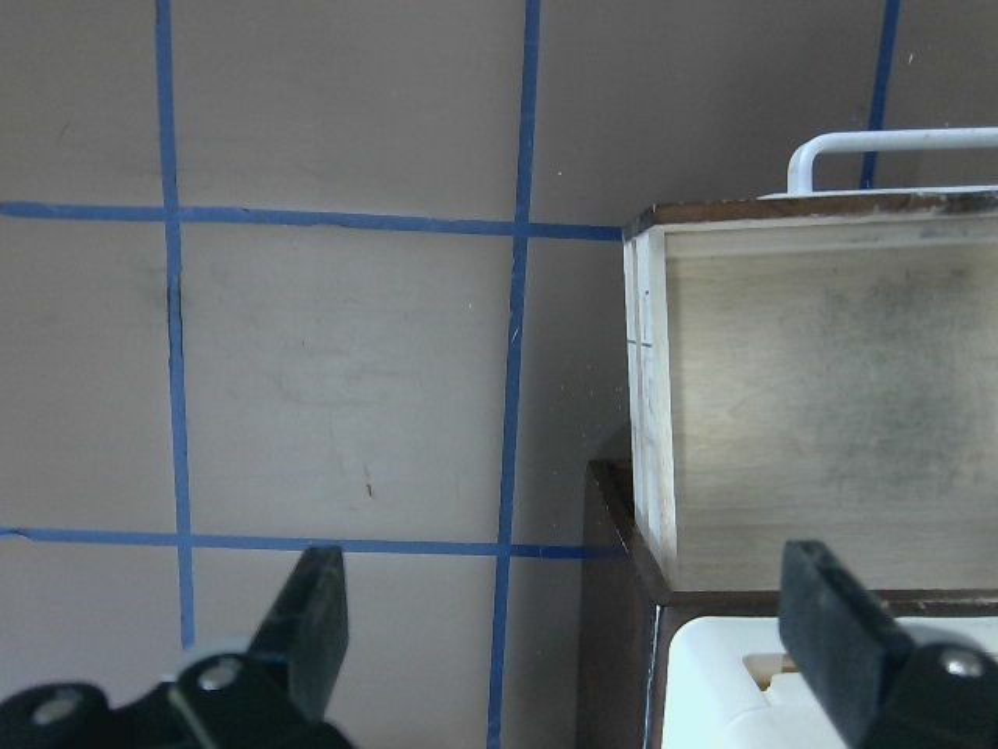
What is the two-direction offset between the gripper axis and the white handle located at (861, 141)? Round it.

You'd move 6 in right and 4 in up.

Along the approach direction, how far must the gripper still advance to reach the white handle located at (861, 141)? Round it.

Something like 9 in.

